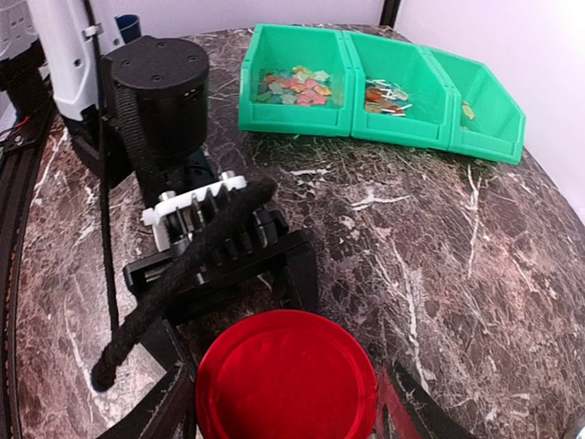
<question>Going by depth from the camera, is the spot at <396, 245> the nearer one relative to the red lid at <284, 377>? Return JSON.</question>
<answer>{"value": false}</answer>
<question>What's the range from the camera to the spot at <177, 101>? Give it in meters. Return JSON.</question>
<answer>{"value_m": 0.149}</answer>
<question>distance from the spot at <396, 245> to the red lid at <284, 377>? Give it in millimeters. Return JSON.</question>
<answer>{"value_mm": 217}</answer>
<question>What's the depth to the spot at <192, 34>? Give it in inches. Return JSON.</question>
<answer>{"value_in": 22.6}</answer>
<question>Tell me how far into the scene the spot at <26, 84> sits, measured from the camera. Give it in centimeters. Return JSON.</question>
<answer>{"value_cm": 31.7}</answer>
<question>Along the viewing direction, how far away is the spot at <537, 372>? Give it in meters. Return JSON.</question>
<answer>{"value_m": 0.206}</answer>
